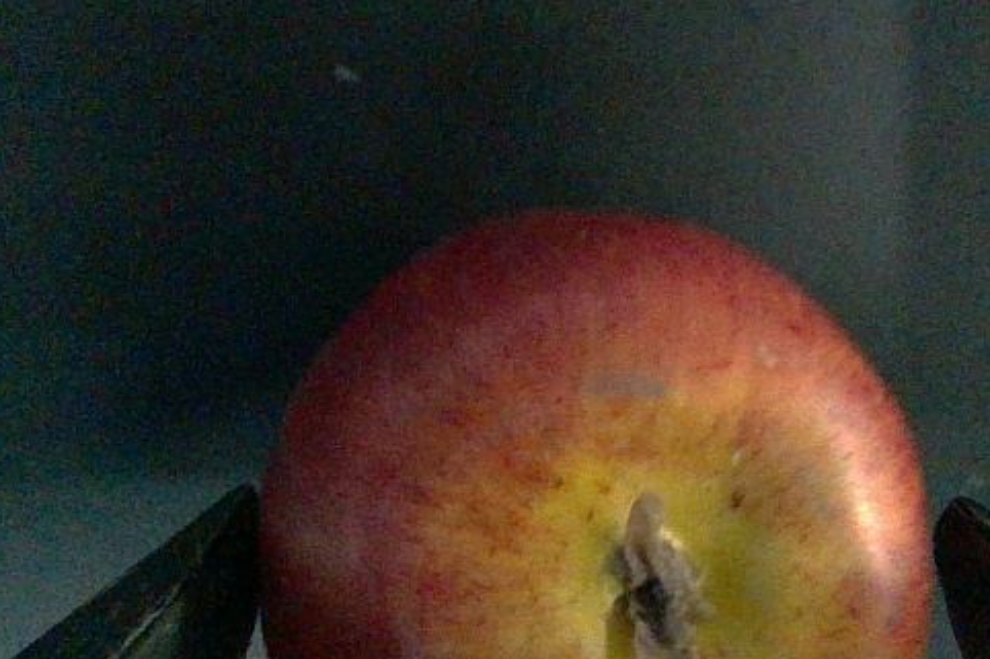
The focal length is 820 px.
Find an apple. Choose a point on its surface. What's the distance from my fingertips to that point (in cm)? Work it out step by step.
Where the fingertips would meet: at (596, 522), depth ≈ 10.0 cm
Apple: at (594, 536), depth ≈ 7.2 cm
Forward = object depth − fingertip depth = 7.2 − 10.0 = -2.8 cm
Right of the fingertips ≈ -0.2 cm
Down from the fingertips ≈ -0.5 cm
Total distance = √(forward² + right² + down²) = √((-2.8)² + (-0.2)² + (-0.5)²) = 2.9 cm
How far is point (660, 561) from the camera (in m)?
0.071
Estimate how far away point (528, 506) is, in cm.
7.2
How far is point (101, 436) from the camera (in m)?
0.130
